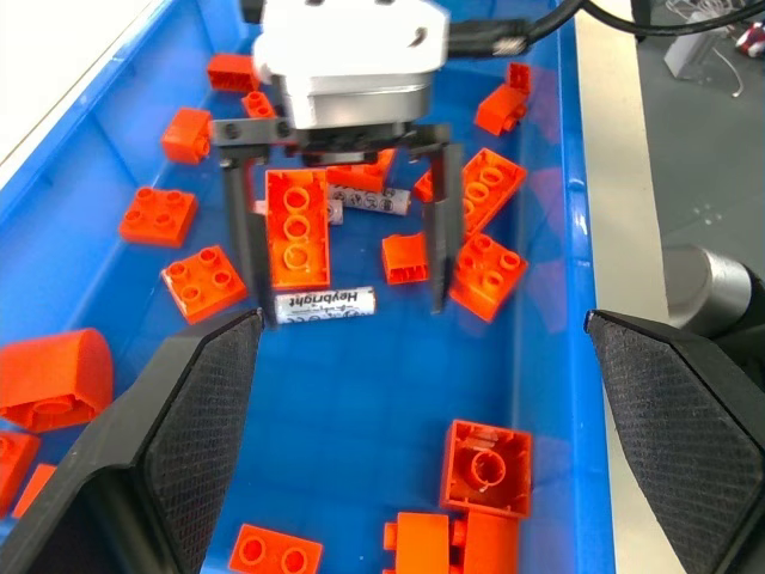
Euclidean distance the orange two-by-three brick @ (297, 223) to the battery @ (325, 304): 4 centimetres
length of the battery @ (325, 304): 4 centimetres
